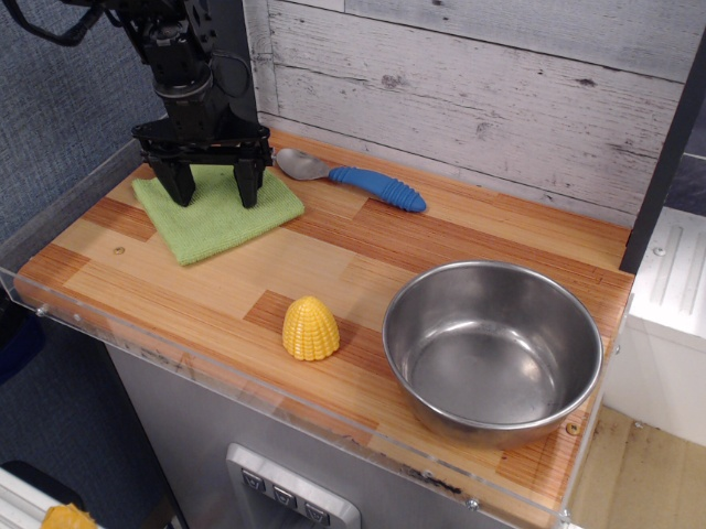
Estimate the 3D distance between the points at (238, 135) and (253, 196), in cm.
5.3
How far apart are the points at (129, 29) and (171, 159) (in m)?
0.110
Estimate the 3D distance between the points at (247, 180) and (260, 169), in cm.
2.6
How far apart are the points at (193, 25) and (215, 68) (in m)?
0.062
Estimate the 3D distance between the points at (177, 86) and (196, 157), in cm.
6.7
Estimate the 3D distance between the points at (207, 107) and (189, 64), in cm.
3.8
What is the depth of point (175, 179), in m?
0.510
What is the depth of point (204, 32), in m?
0.434
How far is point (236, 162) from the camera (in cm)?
48.6
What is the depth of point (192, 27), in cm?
41.3
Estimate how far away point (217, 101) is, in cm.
48.1
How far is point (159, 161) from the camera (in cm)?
49.4
